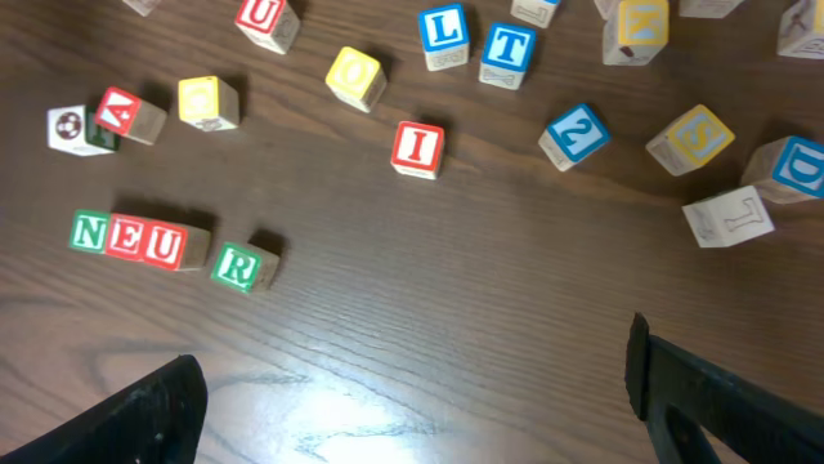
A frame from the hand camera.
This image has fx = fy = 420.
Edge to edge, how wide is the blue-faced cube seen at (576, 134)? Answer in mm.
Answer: approximately 38 millimeters
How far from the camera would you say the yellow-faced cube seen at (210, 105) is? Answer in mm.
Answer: approximately 296 millimeters
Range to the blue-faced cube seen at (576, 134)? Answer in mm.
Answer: approximately 267 millimeters
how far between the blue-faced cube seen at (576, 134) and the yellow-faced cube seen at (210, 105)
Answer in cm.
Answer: approximately 25.2 centimeters
